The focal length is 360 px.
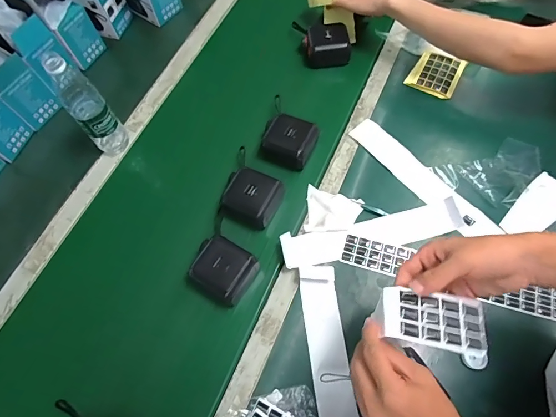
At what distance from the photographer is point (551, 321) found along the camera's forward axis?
553 mm

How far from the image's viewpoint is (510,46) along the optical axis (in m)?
0.615

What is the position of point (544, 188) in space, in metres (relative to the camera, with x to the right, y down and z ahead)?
(0.476, -0.036, 0.648)

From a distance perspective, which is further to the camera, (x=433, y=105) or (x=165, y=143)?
(x=165, y=143)

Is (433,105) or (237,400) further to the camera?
(433,105)

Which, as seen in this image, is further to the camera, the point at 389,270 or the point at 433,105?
the point at 433,105

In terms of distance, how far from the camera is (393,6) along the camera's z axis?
0.703 metres

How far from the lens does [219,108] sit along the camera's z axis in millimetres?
877

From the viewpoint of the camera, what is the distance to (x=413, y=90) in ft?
2.510

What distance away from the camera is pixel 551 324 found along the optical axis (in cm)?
55.0

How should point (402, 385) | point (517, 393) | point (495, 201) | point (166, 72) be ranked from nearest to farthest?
point (402, 385) → point (517, 393) → point (495, 201) → point (166, 72)

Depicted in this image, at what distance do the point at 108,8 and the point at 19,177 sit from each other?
1.399 feet

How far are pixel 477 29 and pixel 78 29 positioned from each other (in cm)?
80.3

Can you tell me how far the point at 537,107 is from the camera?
0.731 m

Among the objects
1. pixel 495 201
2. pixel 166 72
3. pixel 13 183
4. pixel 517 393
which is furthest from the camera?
pixel 166 72

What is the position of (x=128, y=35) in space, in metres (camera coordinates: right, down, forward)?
(-0.374, -0.432, 0.904)

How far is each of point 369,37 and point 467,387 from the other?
72.0 cm

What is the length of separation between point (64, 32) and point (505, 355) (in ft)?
3.318

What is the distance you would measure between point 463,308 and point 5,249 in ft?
2.524

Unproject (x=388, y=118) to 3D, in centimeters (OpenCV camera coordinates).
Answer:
(22.4, -18.3, 73.4)

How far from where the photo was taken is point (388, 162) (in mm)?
696

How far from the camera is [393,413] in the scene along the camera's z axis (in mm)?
333

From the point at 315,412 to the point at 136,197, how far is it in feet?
2.013
